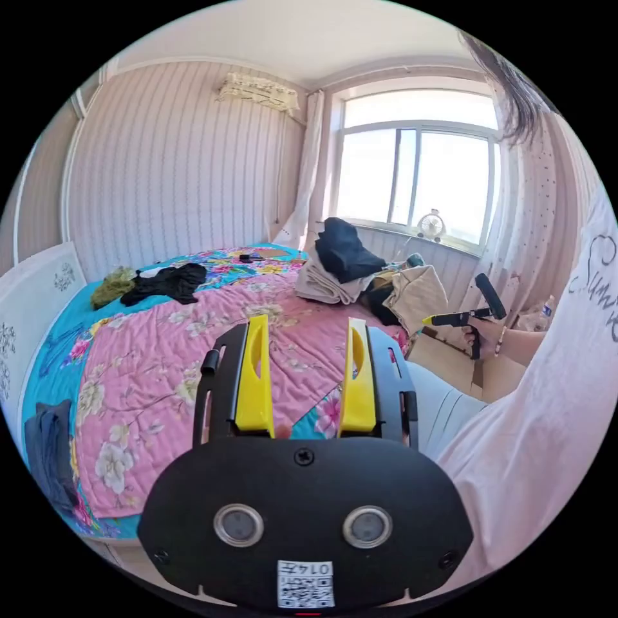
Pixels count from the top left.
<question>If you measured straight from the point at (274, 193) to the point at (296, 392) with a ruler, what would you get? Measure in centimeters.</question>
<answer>270.5 cm.</answer>
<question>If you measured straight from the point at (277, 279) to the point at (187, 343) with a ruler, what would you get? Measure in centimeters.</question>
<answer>77.8 cm.</answer>
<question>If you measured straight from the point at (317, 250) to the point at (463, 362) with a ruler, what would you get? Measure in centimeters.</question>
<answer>196.1 cm.</answer>
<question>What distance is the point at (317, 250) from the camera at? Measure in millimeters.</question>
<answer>826 mm.</answer>
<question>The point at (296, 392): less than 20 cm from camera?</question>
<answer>Nope.</answer>
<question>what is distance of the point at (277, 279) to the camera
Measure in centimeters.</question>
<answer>123.5 cm.</answer>
